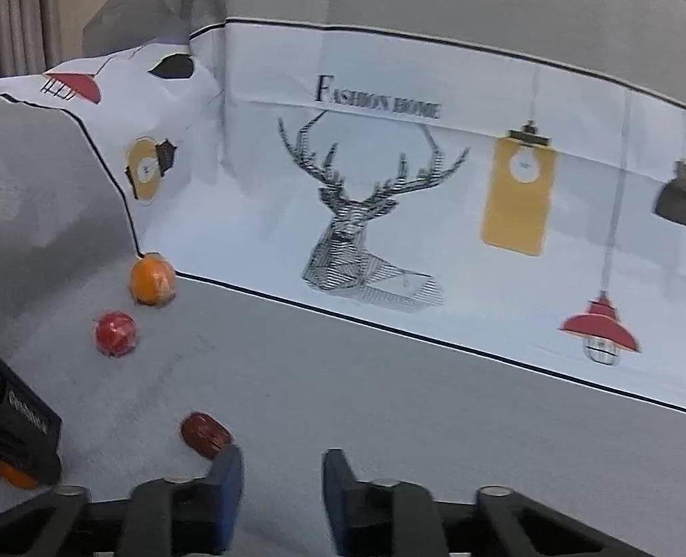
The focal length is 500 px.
Q1. Is the white printed cloth seen at 389,214 farther from the camera than the red wrapped fruit seen at 117,332? (yes/no)
A1. Yes.

Q2. Q: distance between point 547,382 and the white printed cloth seen at 389,214 in cm? Roughly is fine.
A2. Around 22 centimeters.

Q3. Estimate, in the real 3D scene, the distance from the dark red date seen at 206,431 to the orange wrapped fruit seen at 153,278. In cm, please. Roughly is fine.
A3. Around 16 centimeters.

Q4. Find the distance between the dark red date seen at 206,431 and the camera. In cm, please. Roughly is fine.
A4. Around 27 centimeters.

